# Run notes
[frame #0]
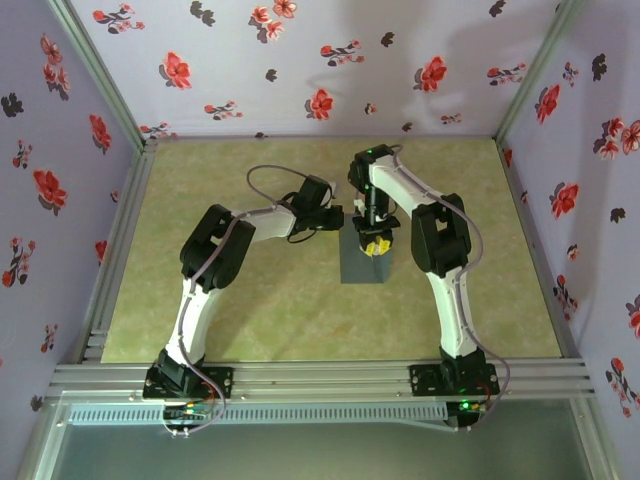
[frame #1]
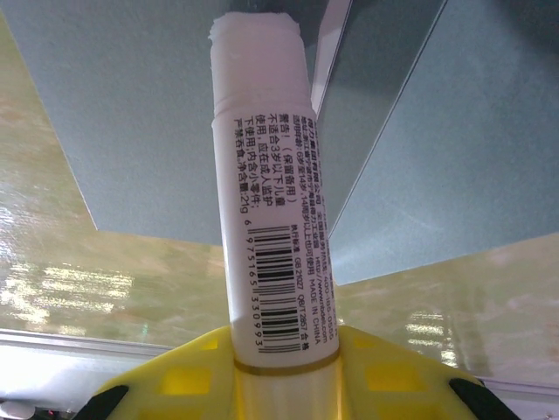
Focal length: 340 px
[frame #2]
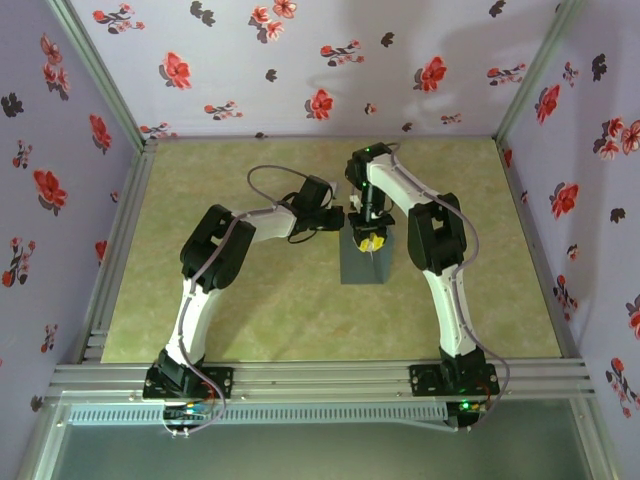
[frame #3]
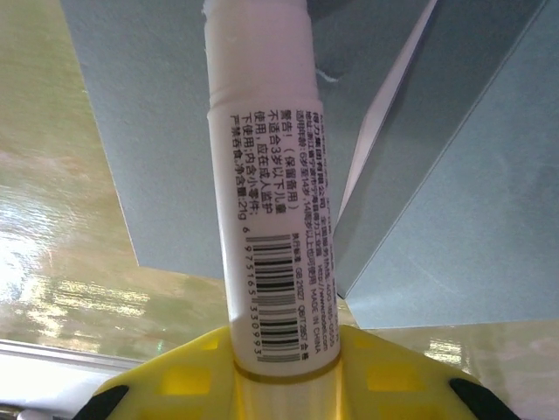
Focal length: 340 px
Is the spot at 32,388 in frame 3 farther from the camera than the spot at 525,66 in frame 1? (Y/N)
Y
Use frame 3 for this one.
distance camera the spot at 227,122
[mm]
about 69mm
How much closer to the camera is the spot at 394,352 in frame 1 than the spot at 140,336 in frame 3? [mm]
196mm
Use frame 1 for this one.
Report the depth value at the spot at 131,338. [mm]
about 306mm
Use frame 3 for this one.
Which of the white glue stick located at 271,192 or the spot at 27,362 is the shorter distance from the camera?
the white glue stick located at 271,192
